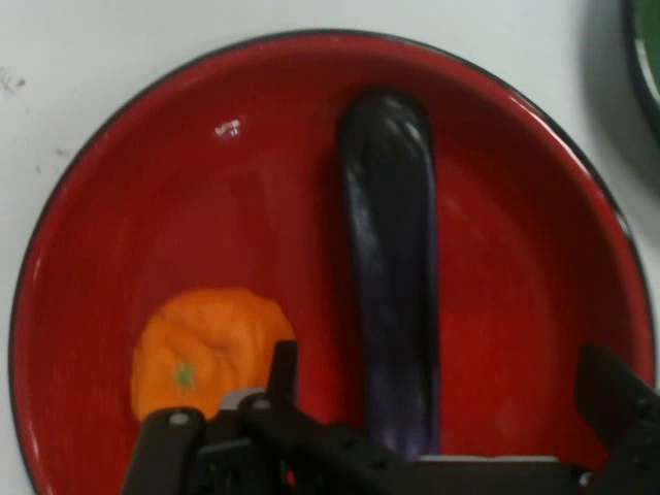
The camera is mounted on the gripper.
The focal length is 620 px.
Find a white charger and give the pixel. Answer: can't see any white charger
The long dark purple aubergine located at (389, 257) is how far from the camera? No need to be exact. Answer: 25 centimeters
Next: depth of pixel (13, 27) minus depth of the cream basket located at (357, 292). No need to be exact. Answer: not in view
